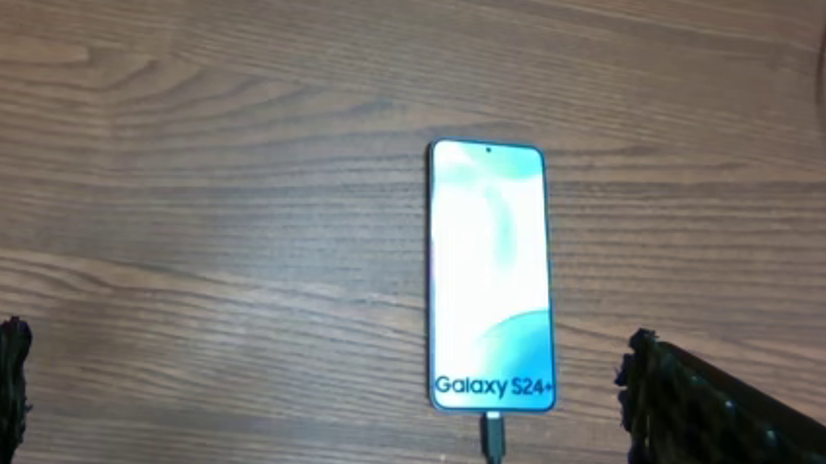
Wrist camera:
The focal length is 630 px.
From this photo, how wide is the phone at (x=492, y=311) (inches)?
2.9 in

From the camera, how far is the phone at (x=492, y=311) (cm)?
36.7 cm

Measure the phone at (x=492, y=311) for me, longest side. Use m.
0.156 m

